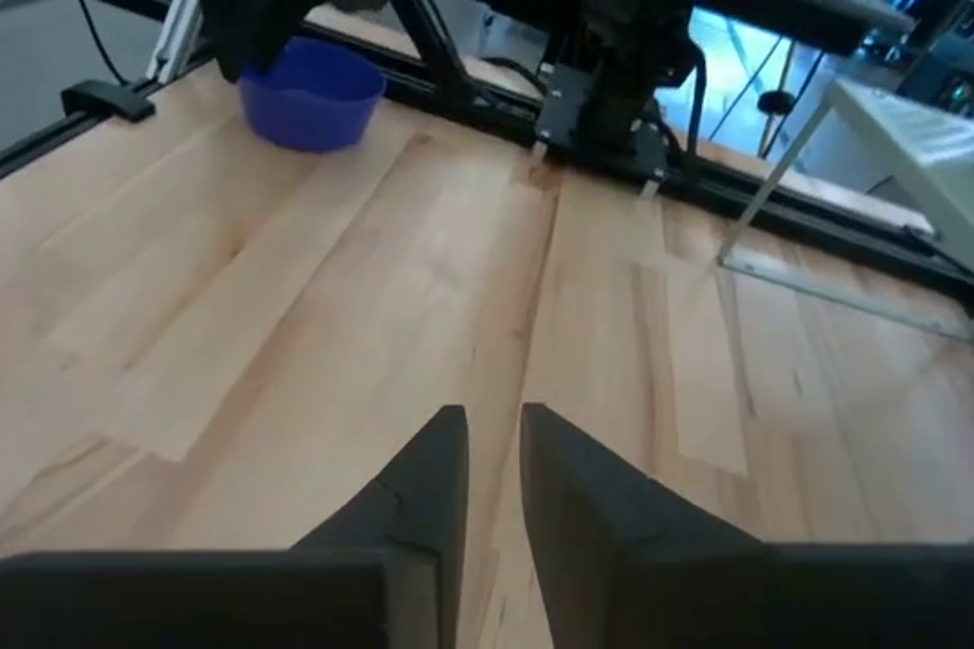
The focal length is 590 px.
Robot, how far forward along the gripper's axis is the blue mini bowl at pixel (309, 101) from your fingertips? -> It's 360 mm.
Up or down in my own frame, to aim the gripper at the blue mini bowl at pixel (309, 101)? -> It's up in the gripper's frame.
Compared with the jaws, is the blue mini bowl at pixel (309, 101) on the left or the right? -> Going by the photo, left.
